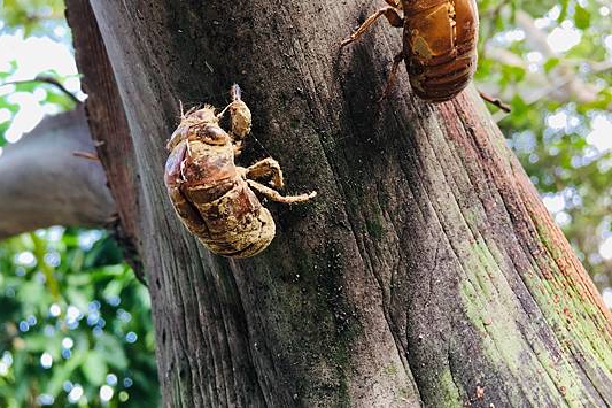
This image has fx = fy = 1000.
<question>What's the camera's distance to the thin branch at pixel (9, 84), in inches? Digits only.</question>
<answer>11.7</answer>
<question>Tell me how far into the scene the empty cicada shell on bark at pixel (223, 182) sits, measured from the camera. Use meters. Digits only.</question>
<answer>0.193</answer>
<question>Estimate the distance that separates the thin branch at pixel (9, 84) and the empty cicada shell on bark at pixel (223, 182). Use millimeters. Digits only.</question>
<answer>127</answer>
